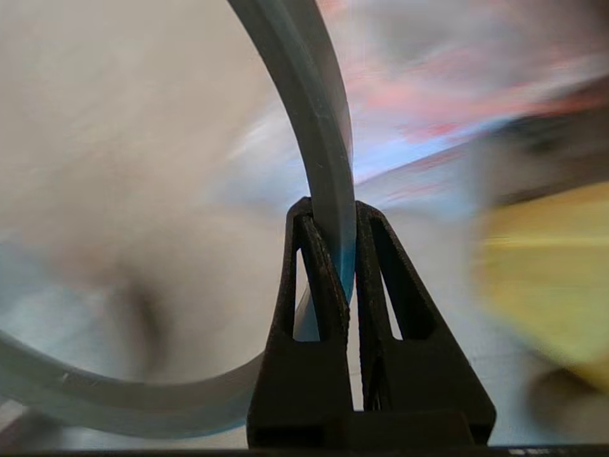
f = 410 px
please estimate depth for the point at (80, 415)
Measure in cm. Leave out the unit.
18.2
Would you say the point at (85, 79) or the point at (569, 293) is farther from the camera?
point at (85, 79)
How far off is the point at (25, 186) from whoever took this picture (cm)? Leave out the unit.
56.4
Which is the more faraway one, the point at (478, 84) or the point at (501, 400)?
point at (501, 400)
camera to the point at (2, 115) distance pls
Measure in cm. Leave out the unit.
57.9
